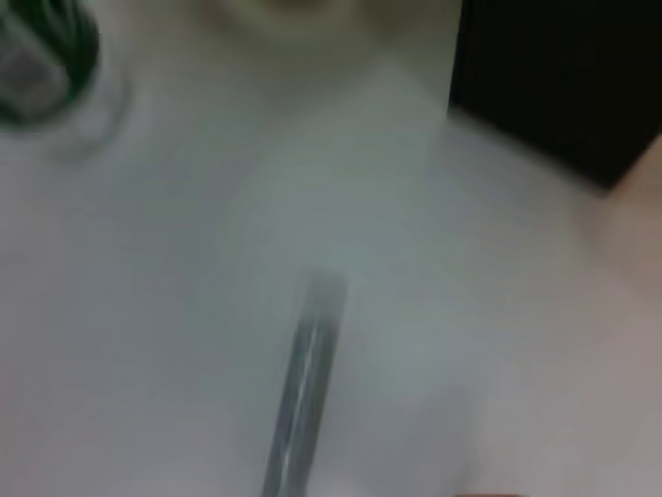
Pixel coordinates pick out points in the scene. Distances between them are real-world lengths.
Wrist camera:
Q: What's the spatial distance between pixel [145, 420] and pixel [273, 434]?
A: 5.1 centimeters
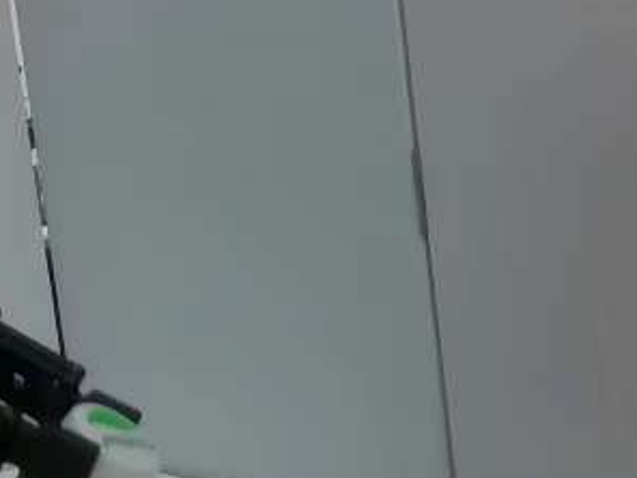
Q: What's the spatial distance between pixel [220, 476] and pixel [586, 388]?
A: 31.4 centimeters
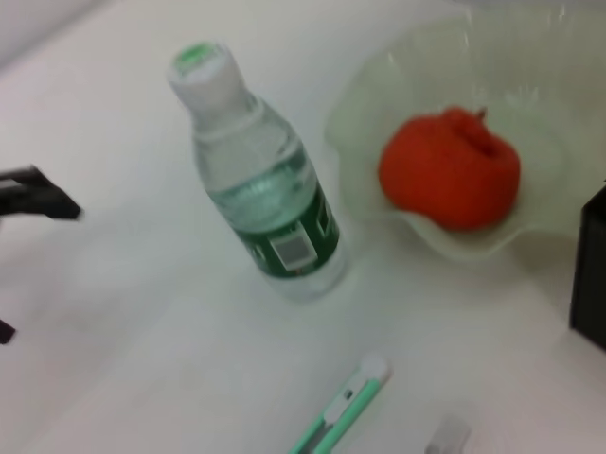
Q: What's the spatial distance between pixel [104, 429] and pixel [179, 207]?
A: 17.7 centimeters
